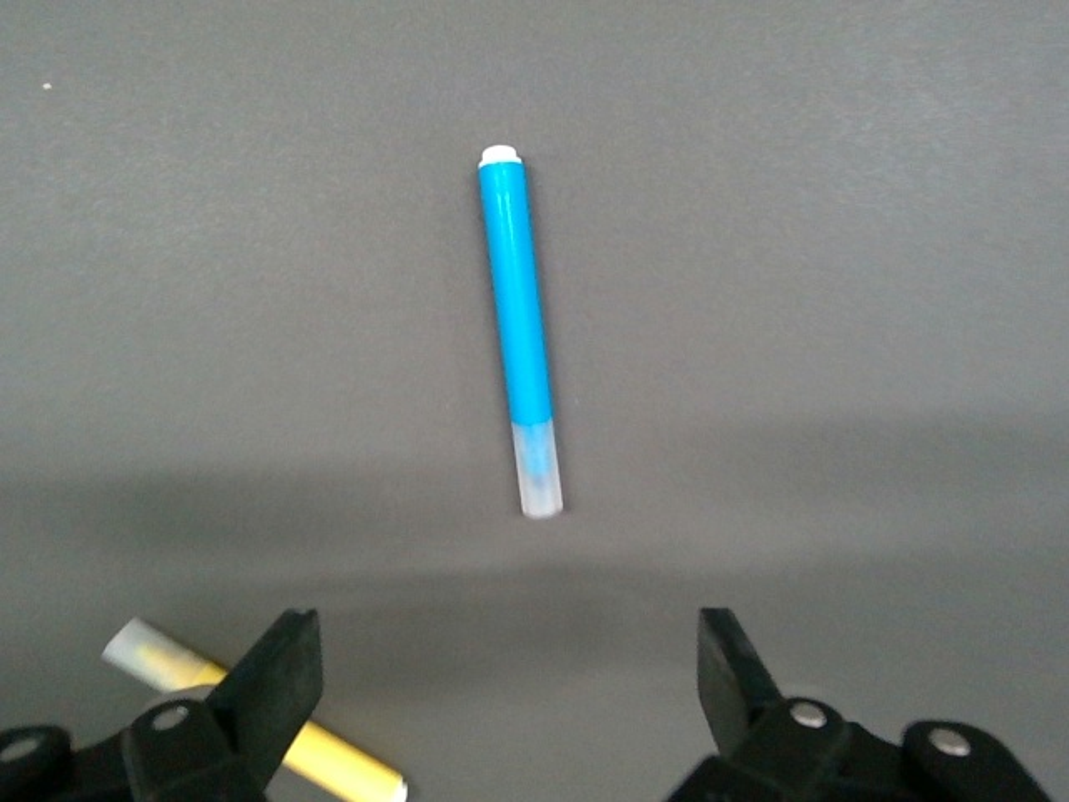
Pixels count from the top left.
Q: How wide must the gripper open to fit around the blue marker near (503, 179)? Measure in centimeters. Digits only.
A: 1.5
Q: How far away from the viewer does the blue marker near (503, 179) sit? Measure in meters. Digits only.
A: 0.219
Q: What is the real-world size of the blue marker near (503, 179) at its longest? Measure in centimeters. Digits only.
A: 13.4
